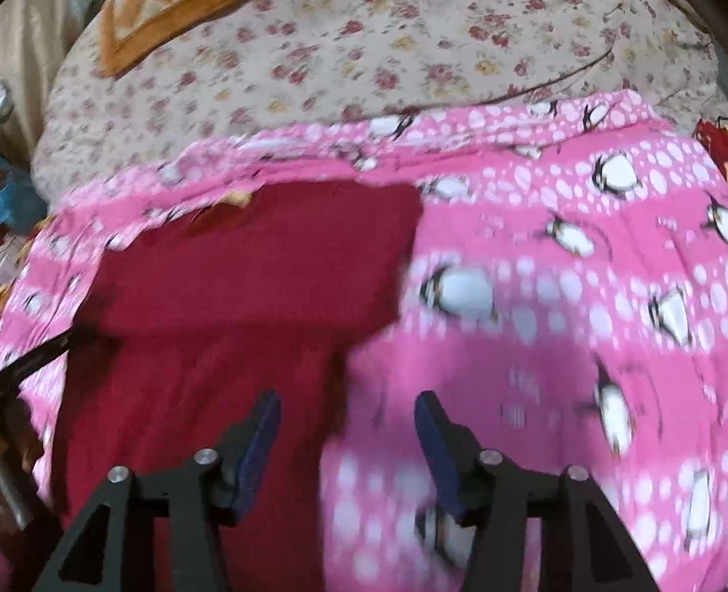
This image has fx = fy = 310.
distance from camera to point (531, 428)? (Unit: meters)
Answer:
0.128
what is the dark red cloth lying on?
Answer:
it's lying on a pink fabric printed with penguins and pale spots.
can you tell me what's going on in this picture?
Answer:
a dark red cloth lies partly folded over a pink penguin-print fabric, with floral fabric behind it and black gripper fingers in the foreground.
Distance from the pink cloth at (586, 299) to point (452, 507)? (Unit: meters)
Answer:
0.166
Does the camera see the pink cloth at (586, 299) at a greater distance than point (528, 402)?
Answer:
Yep
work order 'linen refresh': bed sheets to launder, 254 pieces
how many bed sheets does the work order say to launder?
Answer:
the work order says 254 pieces.
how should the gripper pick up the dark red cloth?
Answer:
pinch an edge and lift gently
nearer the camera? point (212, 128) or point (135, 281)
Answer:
point (135, 281)
